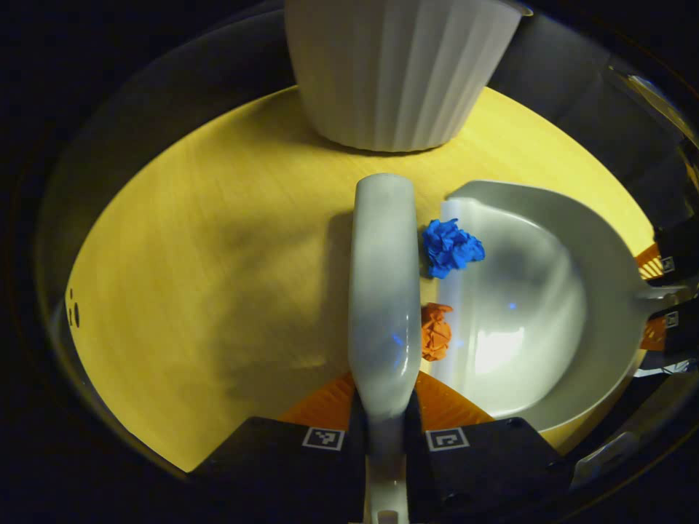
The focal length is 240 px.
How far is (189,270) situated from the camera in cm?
18.9

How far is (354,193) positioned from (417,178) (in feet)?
0.20

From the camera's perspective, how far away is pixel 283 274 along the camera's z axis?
0.18m

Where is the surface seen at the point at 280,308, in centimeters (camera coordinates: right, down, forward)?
(-5.3, 3.9, 16.9)

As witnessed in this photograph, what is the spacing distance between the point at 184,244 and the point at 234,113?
257 millimetres

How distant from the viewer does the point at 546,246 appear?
15.4 centimetres

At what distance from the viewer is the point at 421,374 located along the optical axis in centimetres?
11.7

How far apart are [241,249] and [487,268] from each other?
204 mm

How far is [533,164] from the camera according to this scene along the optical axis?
0.19 metres

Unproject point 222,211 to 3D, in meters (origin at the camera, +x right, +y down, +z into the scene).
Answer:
(-0.128, -0.056, 0.203)

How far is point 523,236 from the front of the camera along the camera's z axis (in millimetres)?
159

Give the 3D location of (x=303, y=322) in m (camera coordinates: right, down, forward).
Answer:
(-0.035, 0.049, 0.164)

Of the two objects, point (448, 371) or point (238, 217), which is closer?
point (448, 371)

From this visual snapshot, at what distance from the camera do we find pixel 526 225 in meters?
0.16

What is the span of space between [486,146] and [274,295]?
28.0 centimetres

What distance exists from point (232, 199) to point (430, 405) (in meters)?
0.25

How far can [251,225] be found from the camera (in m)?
0.20

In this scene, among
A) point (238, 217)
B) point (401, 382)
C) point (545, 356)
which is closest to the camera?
point (401, 382)

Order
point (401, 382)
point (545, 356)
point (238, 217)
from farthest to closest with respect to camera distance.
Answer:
1. point (238, 217)
2. point (545, 356)
3. point (401, 382)

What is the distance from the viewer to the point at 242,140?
23.8 cm

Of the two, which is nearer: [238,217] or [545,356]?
[545,356]

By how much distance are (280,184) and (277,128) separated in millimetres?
111

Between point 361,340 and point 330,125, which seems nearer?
point 361,340
